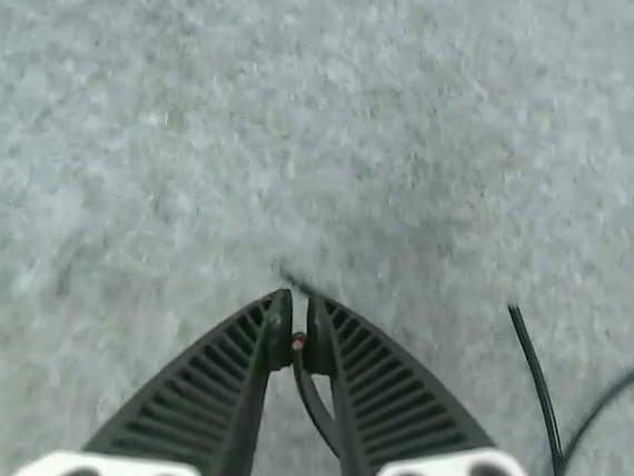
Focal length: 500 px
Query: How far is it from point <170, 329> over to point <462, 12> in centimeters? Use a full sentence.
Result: A straight line from point <170, 329> to point <462, 12> would be 23.1 centimetres long.
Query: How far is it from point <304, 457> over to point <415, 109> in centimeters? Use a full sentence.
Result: A straight line from point <304, 457> to point <415, 109> would be 17.8 centimetres long.
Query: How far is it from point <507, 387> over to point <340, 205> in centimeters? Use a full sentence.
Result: A straight line from point <507, 387> to point <340, 205> would be 12.5 centimetres long.
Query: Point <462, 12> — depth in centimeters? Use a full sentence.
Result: The z-distance from the camera to point <462, 12> is 28.3 centimetres.
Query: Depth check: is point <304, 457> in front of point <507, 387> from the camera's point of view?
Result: yes
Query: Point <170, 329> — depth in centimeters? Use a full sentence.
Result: From the viewpoint of this photo, point <170, 329> is 21.5 centimetres away.
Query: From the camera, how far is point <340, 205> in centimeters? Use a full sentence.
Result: Point <340, 205> lies at roughly 24.4 centimetres from the camera.
